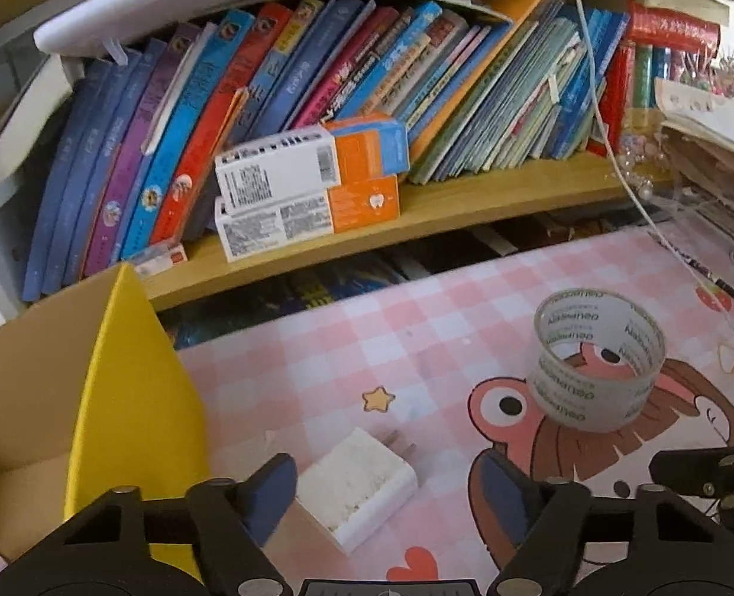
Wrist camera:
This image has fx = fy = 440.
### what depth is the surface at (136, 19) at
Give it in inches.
8.4 in

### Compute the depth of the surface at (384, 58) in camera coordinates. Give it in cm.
33.0 cm

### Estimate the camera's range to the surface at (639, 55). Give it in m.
0.440 m

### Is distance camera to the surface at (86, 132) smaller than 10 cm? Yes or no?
No

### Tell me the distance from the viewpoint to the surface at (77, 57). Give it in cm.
24.9 cm

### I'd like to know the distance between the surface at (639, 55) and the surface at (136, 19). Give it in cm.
56.7 cm

